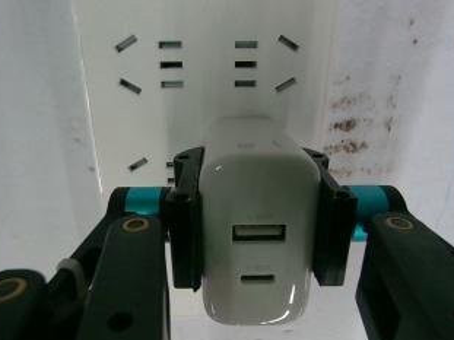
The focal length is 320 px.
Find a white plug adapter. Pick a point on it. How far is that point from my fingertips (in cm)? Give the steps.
Where the fingertips would meet: pixel (242, 193), depth ≈ 11.2 cm
White plug adapter: pixel (259, 171), depth ≈ 7.8 cm
Ahead = object depth - fingertip depth = 7.8 - 11.2 = -3.4 cm
Right of the fingertips ≈ 0.1 cm
Down from the fingertips ≈ -0.7 cm
Distance = √(ahead² + right² + down²) = √((-3.4)² + 0.1² + (-0.7)²) = 3.5 cm
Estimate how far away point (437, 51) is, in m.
0.138
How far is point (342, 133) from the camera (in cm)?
14.9
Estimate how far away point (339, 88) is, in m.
0.141
